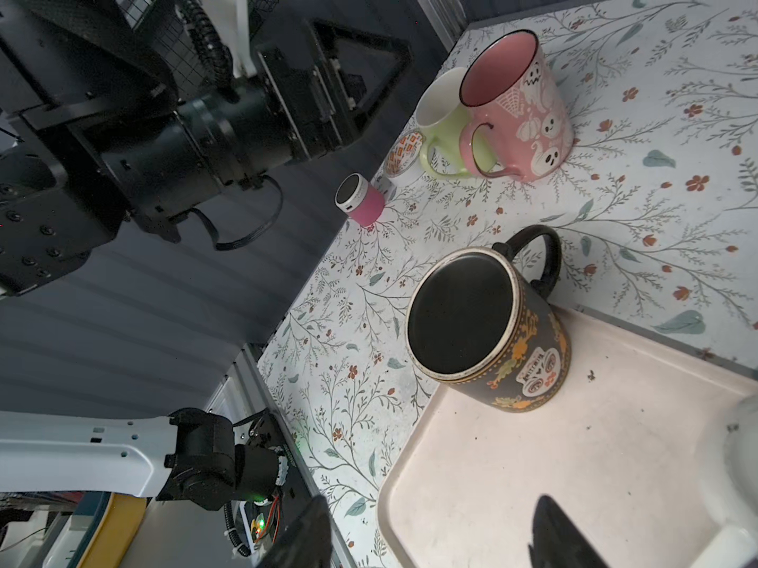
Compare the black mug at <487, 335> and the pink mug at <511, 100>: which one is farther from the gripper's fingertips? pink mug
Answer right or left: which side of the tray at <600, 449> is the gripper on in the image? left
If the pink mug at <511, 100> were slid to the tray at <600, 449>, which way would it move in the image, down or up? down
